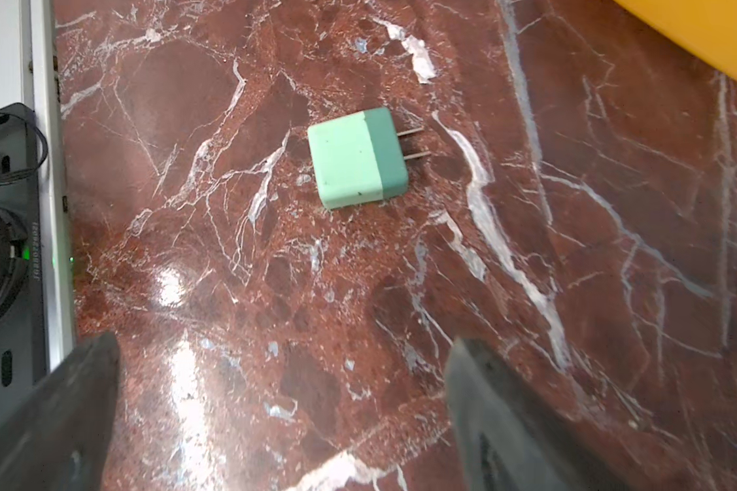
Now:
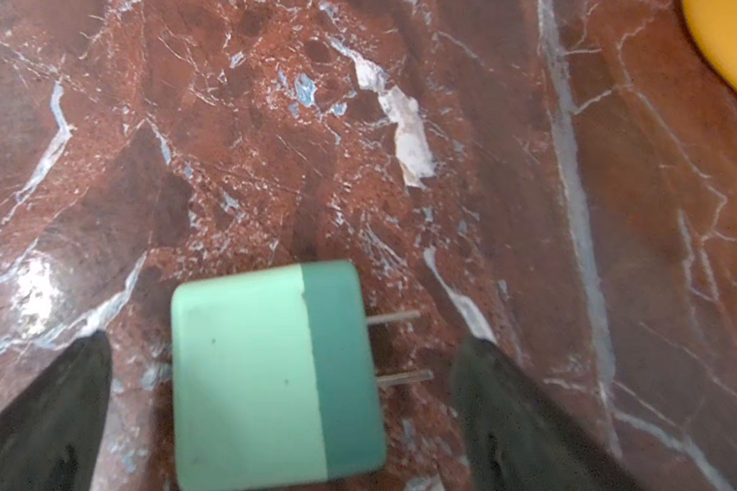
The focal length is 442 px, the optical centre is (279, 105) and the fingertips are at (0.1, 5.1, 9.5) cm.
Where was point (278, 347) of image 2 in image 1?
[354, 138]
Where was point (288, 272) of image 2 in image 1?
[357, 114]
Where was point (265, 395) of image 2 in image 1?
[351, 158]
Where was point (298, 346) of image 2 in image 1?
[363, 137]
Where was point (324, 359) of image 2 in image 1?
[375, 141]
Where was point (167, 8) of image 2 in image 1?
[282, 16]
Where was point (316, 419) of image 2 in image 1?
[374, 165]
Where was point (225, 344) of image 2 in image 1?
[332, 141]
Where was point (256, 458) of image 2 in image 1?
[350, 181]
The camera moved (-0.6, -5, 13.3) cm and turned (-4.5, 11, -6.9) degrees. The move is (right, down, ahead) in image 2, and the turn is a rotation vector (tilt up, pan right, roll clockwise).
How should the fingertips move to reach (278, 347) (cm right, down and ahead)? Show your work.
Match in image 1: (354, 138)
Lens distortion: small
Without the rotation = (354, 138) rotated by (4.5, -11, 6.9) degrees = (266, 107)
Shift in y = 107 - 347 = -240 px
Pixels from centre = 107 - 105 = 2 px
Depth = (focal length * move down - pixels from centre * move ahead) / shift = (442 * (-5) - 2 * 13.3) / (-240) = (-2210 - 26.6) / (-240) = -2236.6 / (-240) = 9.3 cm
Right of the camera: about 0.0 cm
Down from the camera: about 4.8 cm
From the fingertips = (right, down, depth) - fingertips = (0.0, 4.8, 9.3) - (0.1, 5.1, 9.5) = (-0.1, -0.3, -0.2) cm
Would the fingertips close on that exact spot? yes
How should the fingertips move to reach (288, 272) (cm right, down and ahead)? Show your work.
Match in image 1: (357, 114)
Lens distortion: small
Without the rotation = (357, 114) rotated by (4.5, -11, 6.9) degrees = (272, 83)
Shift in y = 83 - 272 = -189 px
Pixels from centre = 83 - 105 = -22 px
Depth = (focal length * move down - pixels from centre * move ahead) / shift = (442 * (-5) - (-22) * 13.3) / (-189) = (-2210 - (-292.6)) / (-189) = -1917.4 / (-189) = 10.1 cm
Right of the camera: about 0.2 cm
Down from the camera: about 3.6 cm
From the fingertips = (right, down, depth) - fingertips = (0.2, 3.6, 10.1) - (0.1, 5.1, 9.5) = (0.1, -1.5, 0.6) cm
Would the fingertips close on that exact spot? maybe
